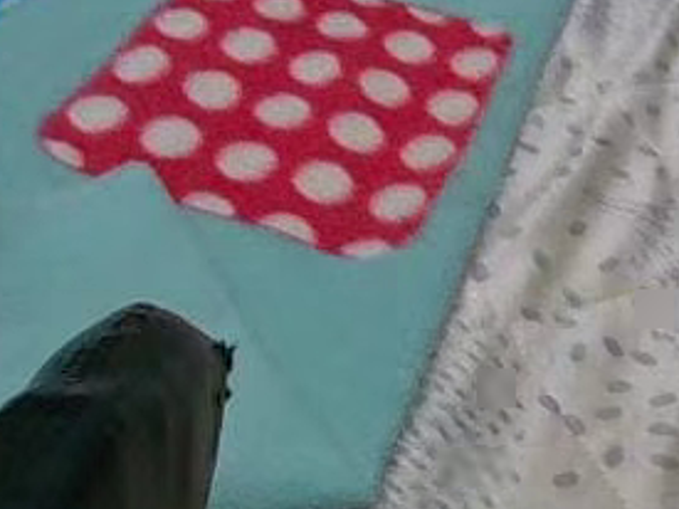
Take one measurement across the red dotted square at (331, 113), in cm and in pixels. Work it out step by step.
Physical span ≈ 13.1 cm
Edge pixels: (122, 45), (463, 156)
Apparent span = √((463 - 122)² + (156 - 45)²) = 359 px
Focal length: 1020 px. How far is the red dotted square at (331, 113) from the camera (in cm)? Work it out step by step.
Distance from the camera = focal length · physical span / apparent span = 1020 · 13.1 / 359 = 37.2 cm
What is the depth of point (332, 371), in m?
0.284
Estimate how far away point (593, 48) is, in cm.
41.6
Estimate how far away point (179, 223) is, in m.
0.314
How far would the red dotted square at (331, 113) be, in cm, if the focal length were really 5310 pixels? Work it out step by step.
Distance from the camera = focal length · physical span / apparent span = 5310 · 13.1 / 359 = 193.8 cm
